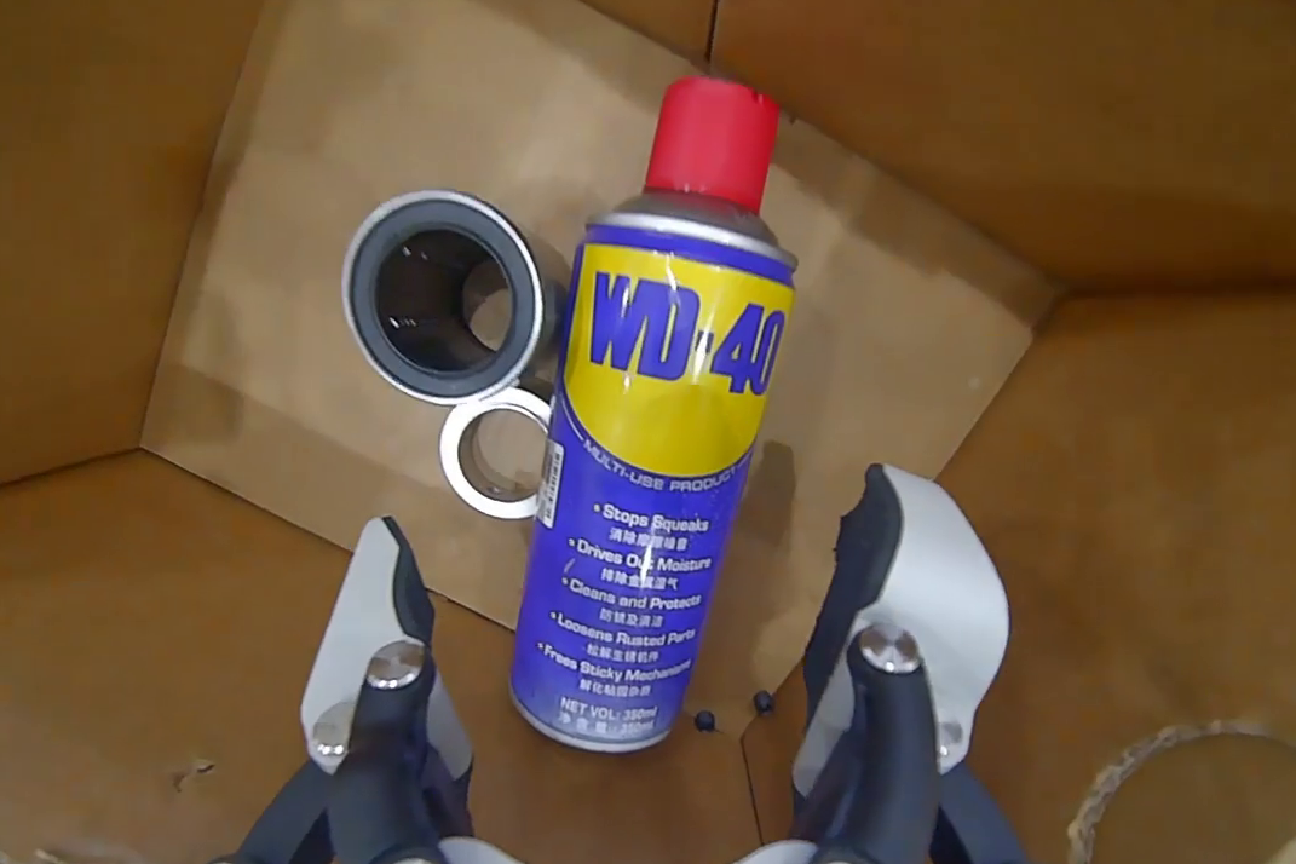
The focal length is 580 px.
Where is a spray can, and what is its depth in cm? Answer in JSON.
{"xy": [684, 283], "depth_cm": 13.9}
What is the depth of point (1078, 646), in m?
0.13
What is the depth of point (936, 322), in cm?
19.8
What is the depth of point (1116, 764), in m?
0.11
